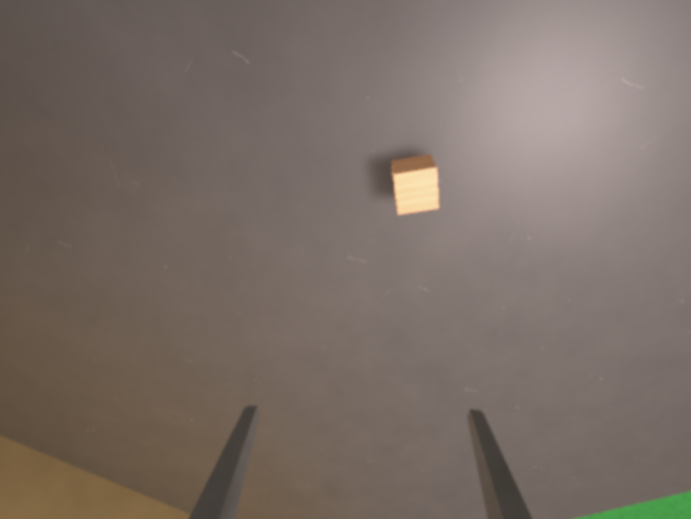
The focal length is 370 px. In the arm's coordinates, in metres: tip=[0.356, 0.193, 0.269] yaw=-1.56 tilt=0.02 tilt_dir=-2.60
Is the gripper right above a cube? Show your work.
Cube: pixel (415, 184)
Going straight down, the gripper lands at: (364, 171)
Offset right in the picture ~ 0.040 m
Offset up in the picture ~ 0.002 m
Picture right, in the arm's axes = (cos(yaw), sin(yaw)) = (cos(-1.56), sin(-1.56)) = (0.011, -1.000)
Picture up, in the arm's axes = (-sin(yaw), cos(yaw)) = (1.000, 0.011)
Move = offset right * picture right + offset up * picture up = 0.040 * (0.011, -1.000) + 0.002 * (1.000, 0.011) = (0.002, -0.040) m
Goal = tip + move = (0.356, 0.193) + (0.002, -0.040) = (0.358, 0.153) m
Distance to move = sqrt(0.002**2 + (-0.040)**2) = 0.040 m
Lined up (within 0.02 m)? 0.040 >= 0.02, so no
